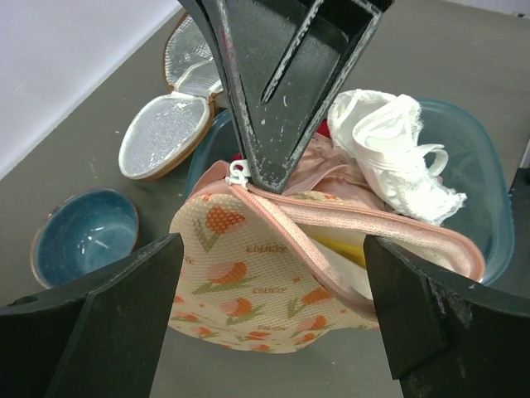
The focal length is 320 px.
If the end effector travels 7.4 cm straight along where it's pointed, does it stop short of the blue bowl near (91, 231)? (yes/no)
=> yes
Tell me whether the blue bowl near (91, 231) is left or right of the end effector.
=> left
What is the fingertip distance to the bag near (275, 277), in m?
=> around 0.030 m
